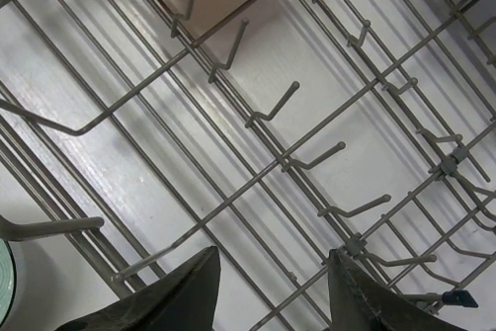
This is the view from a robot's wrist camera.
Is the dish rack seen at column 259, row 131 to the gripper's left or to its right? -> left
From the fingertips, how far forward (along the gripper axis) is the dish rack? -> 17.7 centimeters
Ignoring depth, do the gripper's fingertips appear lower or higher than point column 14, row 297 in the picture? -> higher
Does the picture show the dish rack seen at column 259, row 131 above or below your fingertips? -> above
